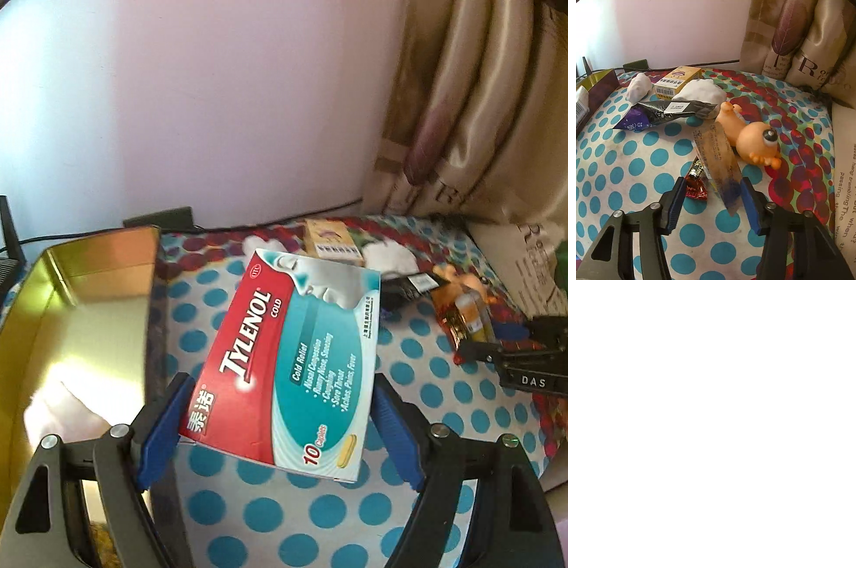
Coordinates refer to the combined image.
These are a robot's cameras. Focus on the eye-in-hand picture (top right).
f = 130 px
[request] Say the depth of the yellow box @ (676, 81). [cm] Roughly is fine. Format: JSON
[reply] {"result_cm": 20}
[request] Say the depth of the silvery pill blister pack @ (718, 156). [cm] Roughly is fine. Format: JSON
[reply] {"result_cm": 10}
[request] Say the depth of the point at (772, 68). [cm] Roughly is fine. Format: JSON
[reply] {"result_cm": 24}
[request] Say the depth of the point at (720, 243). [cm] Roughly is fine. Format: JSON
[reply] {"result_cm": 10}
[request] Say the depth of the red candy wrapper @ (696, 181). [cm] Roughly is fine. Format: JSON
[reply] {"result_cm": 12}
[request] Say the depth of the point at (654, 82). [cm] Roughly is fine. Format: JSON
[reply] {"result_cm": 25}
